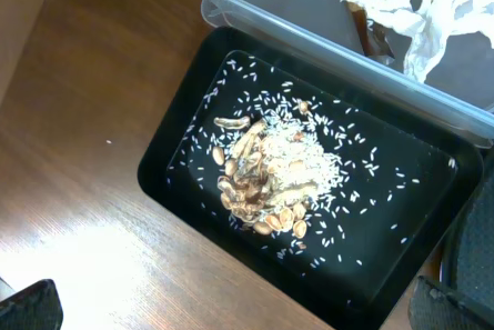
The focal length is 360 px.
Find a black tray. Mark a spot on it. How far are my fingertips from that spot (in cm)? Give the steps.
Where the fingertips would meet: at (235, 297), depth ≈ 9.5 cm
Black tray: at (350, 290), depth ≈ 34.0 cm
Ahead = object depth - fingertip depth = 34.0 - 9.5 = 24.5 cm
Right of the fingertips ≈ 10.6 cm
Down from the fingertips ≈ 8.0 cm
Total distance = sqrt(ahead^2 + right^2 + down^2) = sqrt(24.5^2 + 10.6^2 + 8.0^2) = 27.9 cm
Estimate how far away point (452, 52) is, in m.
0.32
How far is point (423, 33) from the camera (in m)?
0.30
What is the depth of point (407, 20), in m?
0.30
